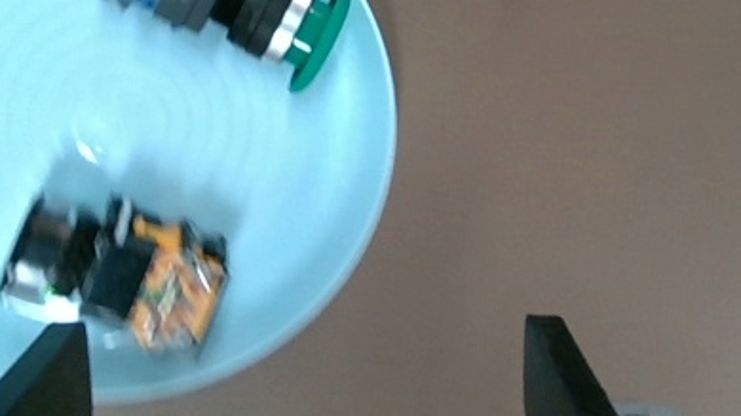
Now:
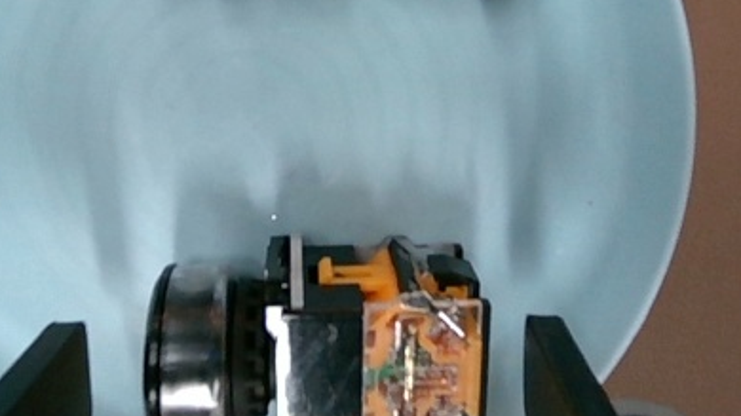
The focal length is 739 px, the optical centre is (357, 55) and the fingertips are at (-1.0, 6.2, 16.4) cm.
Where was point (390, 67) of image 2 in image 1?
[222, 119]
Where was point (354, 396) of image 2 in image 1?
[129, 300]
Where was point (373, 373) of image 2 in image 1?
[146, 292]
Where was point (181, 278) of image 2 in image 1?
[49, 201]
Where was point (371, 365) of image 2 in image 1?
[146, 287]
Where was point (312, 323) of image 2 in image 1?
[122, 252]
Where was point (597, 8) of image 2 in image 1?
[352, 128]
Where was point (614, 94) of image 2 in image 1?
[344, 179]
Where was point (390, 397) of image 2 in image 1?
[150, 310]
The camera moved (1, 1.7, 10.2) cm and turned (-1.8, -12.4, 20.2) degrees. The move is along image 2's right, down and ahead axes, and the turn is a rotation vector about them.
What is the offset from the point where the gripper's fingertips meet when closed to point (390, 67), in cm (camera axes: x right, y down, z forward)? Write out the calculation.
Same point in image 1: (222, 119)
Lens distortion: small
Without the rotation = (222, 119) rotated by (1.8, 12.4, -20.2) degrees = (406, 110)
Disparity in y = 110 - 67 = 43 px
Pixels from centre = 110 - 55 = 55 px
Depth = (focal length * move down - pixels from centre * move ahead) / disparity = (739 * 1.7 - 55 * 10.2) / 43 = (1256.3 - 561) / 43 = 695.3 / 43 = 16.2 cm
Right of the camera = (x - centre x) * depth / focal length = (390 - 357) * 16.2 / 739 = 0.7 cm
Down from the camera = (y - centre y) * depth / focal length = (67 - 55) * 16.2 / 739 = 0.3 cm
Offset = (right, down, depth) - fingertips = (0.7, 0.3, 16.2) - (-1.0, 6.2, 16.4) = (1.7, -5.9, -0.2) cm
Is that point where the fingertips would close? no
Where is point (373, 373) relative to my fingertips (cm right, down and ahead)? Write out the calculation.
Same point in image 1: (146, 292)
Lens distortion: small
Without the rotation = (146, 292) rotated by (1.8, 12.4, -20.2) degrees = (396, 290)
Disparity in y = 290 - 373 = -83 px
Pixels from centre = 290 - 55 = 235 px
Depth = (focal length * move down - pixels from centre * move ahead) / disparity = (739 * 1.7 - 235 * 10.2) / (-83) = (1256.3 - 2397) / (-83) = -1140.7 / (-83) = 13.7 cm
Right of the camera = (x - centre x) * depth / focal length = (373 - 357) * 13.7 / 739 = 0.3 cm
Down from the camera = (y - centre y) * depth / focal length = (373 - 55) * 13.7 / 739 = 5.9 cm
Offset = (right, down, depth) - fingertips = (0.3, 5.9, 13.7) - (-1.0, 6.2, 16.4) = (1.3, -0.3, -2.7) cm
Is that point where the fingertips would close? maybe
